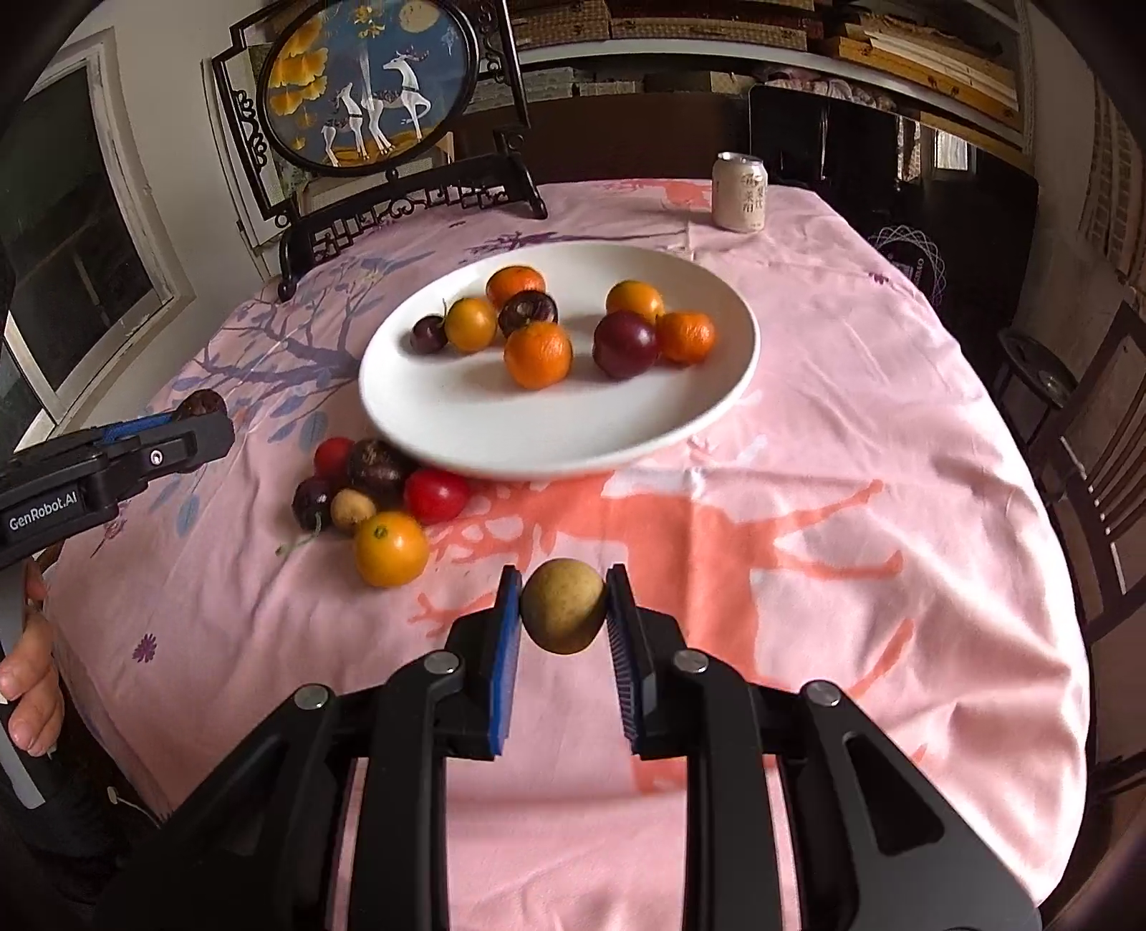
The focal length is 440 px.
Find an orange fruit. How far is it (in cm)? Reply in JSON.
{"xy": [538, 350], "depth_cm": 24.3}
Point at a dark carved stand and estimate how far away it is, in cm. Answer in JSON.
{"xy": [495, 179], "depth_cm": 52.8}
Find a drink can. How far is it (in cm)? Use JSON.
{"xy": [738, 176], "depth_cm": 37.9}
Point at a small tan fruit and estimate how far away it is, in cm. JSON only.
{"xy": [563, 599], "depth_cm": 10.6}
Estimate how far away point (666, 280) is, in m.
0.313
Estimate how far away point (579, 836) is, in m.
0.114
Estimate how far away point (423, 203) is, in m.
0.529
